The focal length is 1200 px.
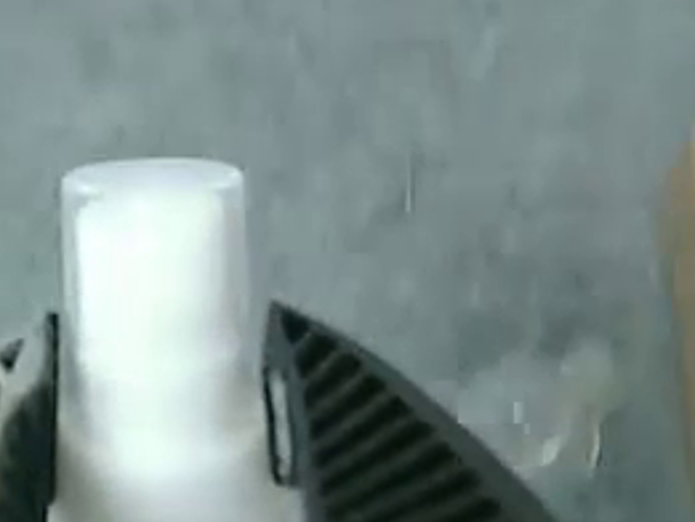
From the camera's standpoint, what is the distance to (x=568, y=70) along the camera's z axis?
437mm

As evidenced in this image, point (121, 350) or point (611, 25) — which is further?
point (611, 25)

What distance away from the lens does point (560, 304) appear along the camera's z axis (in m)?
0.39

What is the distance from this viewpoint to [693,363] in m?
0.38

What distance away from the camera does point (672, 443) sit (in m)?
0.37

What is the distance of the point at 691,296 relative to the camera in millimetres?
387

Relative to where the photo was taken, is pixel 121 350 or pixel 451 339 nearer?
pixel 121 350

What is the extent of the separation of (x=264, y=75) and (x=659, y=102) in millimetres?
138

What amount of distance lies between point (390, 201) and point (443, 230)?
0.81 inches

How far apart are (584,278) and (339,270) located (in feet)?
0.25

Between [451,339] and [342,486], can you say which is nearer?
[342,486]

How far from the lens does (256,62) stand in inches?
17.15

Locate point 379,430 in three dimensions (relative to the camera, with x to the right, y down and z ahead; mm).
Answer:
(3, 15, 107)

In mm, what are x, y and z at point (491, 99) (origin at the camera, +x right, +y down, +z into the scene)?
(50, -57, 429)

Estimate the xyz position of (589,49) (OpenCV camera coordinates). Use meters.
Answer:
(0.087, -0.077, 0.443)

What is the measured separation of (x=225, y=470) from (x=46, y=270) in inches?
11.07

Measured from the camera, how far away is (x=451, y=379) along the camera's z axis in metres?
0.38

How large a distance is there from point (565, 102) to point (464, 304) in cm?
8.9

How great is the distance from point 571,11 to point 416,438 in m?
0.37

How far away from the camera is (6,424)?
0.10 metres

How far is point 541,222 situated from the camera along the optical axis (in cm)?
40.4
